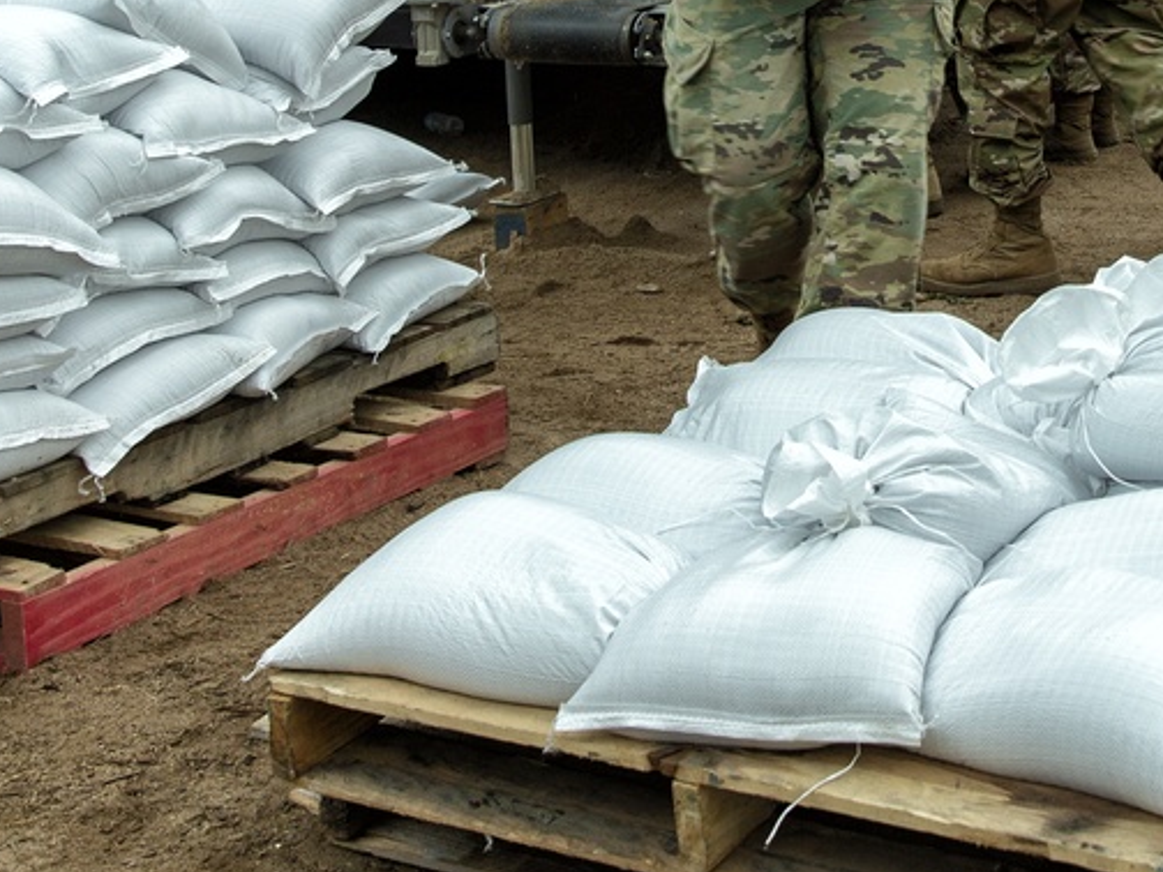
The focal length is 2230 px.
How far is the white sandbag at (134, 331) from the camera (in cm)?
394.9
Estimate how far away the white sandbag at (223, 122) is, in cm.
419.1
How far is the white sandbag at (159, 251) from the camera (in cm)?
402.0
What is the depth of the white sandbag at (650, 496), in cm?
297.9
